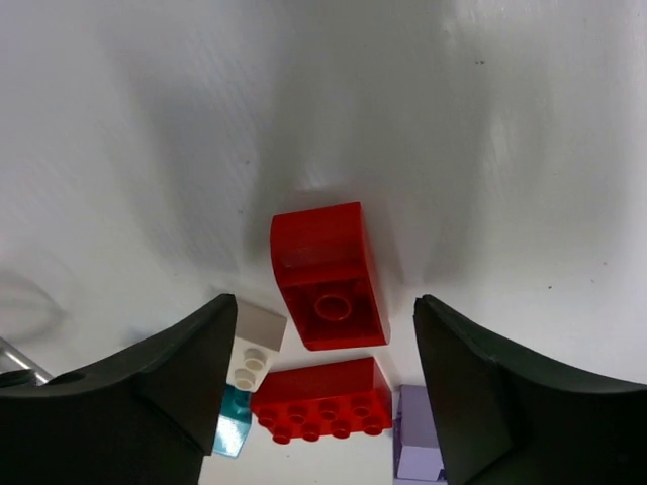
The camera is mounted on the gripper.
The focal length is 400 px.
Q1. Which lateral side of the fingertips, as seen in the photo, is the purple brick located at [417, 450] on?
A1. right

Q2. Is the red lego located at [321, 255] at a distance of at most 56mm from the gripper's fingertips, in a straight line?
A2. Yes

Q3. Which way, up or down in the image, would the purple brick located at [417, 450] have to slide to end up at the red lego located at [321, 255]?
A3. up

